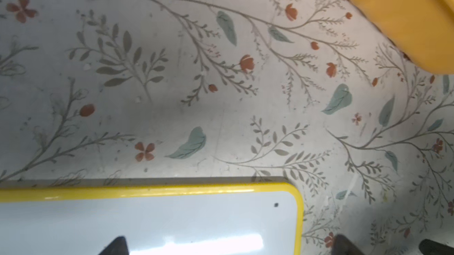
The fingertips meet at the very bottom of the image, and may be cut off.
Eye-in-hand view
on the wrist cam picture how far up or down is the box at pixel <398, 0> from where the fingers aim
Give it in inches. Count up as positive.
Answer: 3.3
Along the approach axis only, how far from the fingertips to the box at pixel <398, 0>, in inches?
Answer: 4.4
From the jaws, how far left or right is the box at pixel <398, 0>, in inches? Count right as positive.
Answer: 4.6
